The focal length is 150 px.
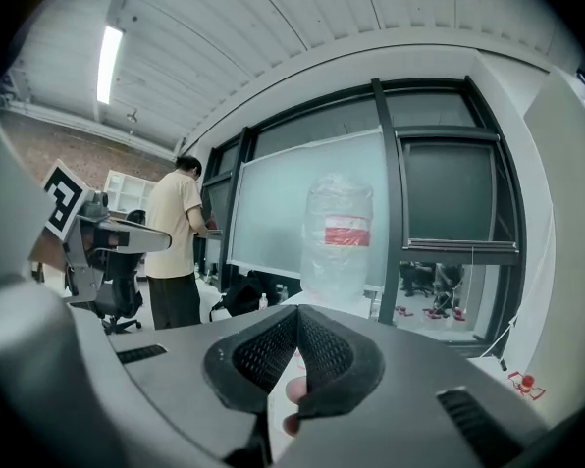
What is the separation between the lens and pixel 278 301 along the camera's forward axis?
4.829 ft

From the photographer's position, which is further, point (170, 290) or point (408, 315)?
point (408, 315)

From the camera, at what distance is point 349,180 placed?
0.45m

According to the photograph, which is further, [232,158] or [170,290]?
[232,158]

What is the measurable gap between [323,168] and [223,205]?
146.8 centimetres

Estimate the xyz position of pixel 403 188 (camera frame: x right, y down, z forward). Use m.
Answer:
(0.697, -0.285, 0.776)

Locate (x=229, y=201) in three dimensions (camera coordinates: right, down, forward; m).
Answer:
(-0.798, -0.407, 1.774)

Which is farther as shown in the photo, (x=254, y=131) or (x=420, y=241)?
(x=254, y=131)

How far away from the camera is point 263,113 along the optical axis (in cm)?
155.7

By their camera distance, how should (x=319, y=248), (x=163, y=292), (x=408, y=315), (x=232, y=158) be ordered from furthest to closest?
(x=232, y=158)
(x=408, y=315)
(x=163, y=292)
(x=319, y=248)

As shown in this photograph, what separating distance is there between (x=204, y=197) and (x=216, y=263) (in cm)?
116.6

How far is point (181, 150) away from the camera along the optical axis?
255.3 centimetres

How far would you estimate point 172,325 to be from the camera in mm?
646

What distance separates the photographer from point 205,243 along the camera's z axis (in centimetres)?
226.5

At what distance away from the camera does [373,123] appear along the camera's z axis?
3.295 feet

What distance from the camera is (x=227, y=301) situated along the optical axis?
1181mm

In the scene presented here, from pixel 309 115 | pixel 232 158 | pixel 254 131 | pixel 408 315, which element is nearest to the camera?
pixel 408 315

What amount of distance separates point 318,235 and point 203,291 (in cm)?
172.1

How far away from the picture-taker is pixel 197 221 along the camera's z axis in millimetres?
767

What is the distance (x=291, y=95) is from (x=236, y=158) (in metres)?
1.04

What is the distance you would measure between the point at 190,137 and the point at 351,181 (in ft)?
10.91

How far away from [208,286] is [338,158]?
2079 millimetres

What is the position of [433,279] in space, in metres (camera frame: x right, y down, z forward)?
(0.903, 0.293, 0.711)
